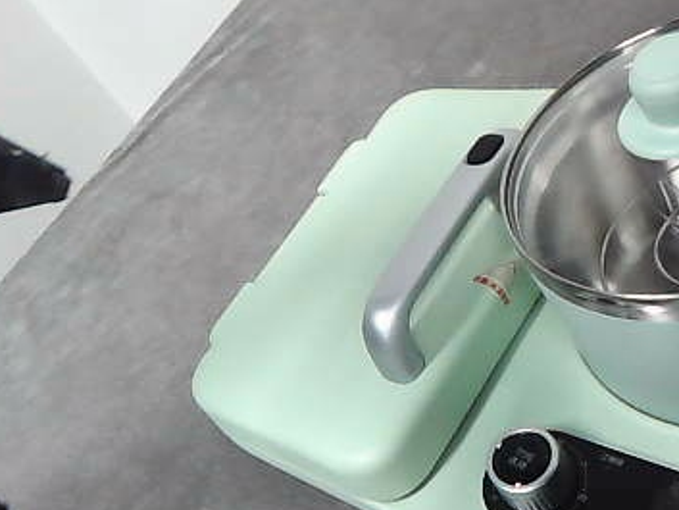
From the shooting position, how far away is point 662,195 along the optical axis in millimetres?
354

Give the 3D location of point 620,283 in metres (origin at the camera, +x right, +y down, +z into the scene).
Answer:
(0.113, 0.012, 0.353)

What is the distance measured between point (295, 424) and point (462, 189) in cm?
14.2

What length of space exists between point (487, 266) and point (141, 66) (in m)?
1.094

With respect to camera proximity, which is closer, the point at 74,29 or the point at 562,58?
the point at 562,58

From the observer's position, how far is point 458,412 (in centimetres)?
40.9

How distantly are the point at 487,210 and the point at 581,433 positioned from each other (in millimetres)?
117

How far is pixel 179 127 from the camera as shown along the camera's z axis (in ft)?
3.050

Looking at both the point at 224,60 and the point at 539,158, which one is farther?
the point at 224,60

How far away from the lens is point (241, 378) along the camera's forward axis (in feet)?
1.539

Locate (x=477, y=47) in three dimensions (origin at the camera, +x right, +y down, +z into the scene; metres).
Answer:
(0.115, -0.172, 0.737)

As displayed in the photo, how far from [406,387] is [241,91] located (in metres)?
0.573

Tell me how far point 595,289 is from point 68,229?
26.70 inches

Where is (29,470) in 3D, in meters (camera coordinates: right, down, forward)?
(-0.240, 0.167, 0.661)

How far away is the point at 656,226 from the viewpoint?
357mm

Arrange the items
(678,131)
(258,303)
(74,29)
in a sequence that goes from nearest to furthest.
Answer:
1. (678,131)
2. (258,303)
3. (74,29)

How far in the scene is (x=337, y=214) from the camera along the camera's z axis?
1.719 feet

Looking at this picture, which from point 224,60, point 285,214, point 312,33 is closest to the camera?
point 285,214

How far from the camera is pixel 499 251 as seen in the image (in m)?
0.432

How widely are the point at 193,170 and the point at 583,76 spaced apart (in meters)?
0.530

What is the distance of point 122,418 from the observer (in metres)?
0.648

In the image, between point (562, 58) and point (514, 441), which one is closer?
point (514, 441)

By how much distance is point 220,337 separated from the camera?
502 millimetres
